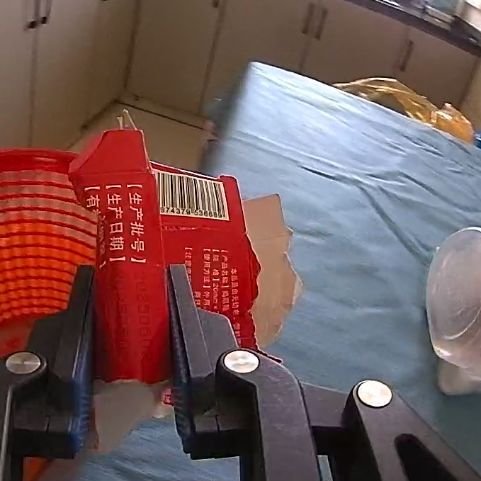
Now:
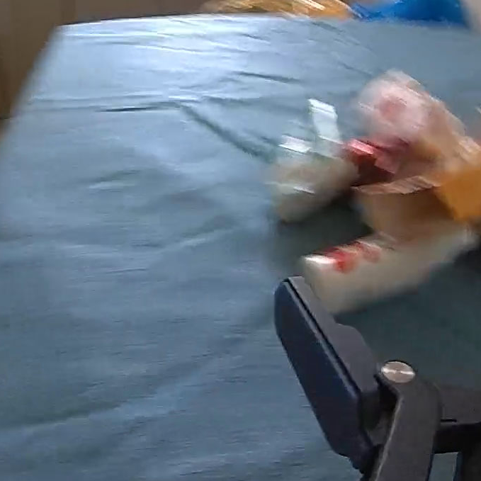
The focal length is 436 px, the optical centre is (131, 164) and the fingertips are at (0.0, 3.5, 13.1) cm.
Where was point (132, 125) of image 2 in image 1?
[323, 190]
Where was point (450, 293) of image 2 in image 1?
out of view
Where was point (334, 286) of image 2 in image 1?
[454, 375]
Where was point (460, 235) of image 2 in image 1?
out of view
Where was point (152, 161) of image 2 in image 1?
[340, 229]
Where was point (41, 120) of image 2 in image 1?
[248, 154]
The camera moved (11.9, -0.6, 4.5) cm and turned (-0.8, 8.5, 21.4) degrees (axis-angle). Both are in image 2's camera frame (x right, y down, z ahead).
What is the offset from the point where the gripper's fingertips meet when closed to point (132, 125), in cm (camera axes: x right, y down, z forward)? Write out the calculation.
Same point in image 1: (323, 190)
Lens distortion: too large to triangulate
Depth by eye: about 35.4 cm
Right of the camera = (x - centre x) * depth / focal length = (132 - 131) * 35.4 / 436 = 0.1 cm
Down from the camera = (y - centre y) * depth / focal length = (125 - 164) * 35.4 / 436 = -3.2 cm
From the fingertips = (right, down, depth) - fingertips = (0.1, -3.2, 35.4) - (0.0, 3.5, 13.1) = (0.1, -6.7, 22.3) cm
Between the fingers? no
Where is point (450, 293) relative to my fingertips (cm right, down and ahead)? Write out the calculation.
Same point in image 1: out of view, so can't triangulate
Depth by eye: about 18.5 cm
Right of the camera: about 17.6 cm
Down from the camera: about 7.1 cm
From the fingertips = (right, down, depth) - fingertips = (17.6, 7.1, 18.5) - (0.0, 3.5, 13.1) = (17.6, 3.6, 5.4) cm
Between the fingers? no
